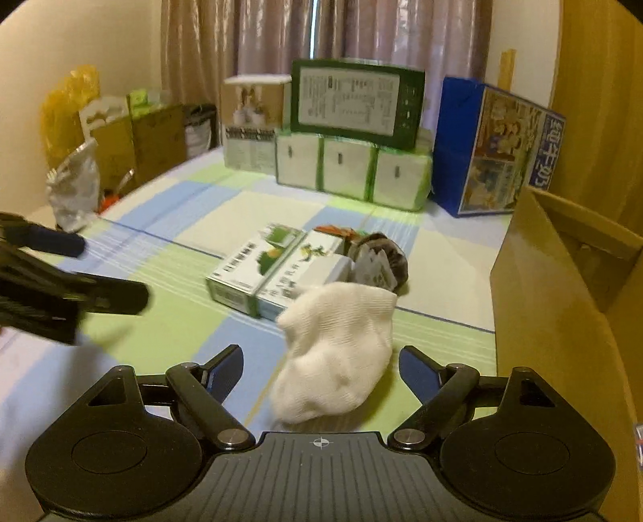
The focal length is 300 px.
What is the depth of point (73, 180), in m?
0.809
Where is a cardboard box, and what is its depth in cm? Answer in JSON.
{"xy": [498, 142], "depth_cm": 38.3}
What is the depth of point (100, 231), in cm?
38.0
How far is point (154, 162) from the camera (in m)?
1.083
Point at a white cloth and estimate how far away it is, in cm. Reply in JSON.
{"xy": [338, 329], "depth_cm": 18.4}
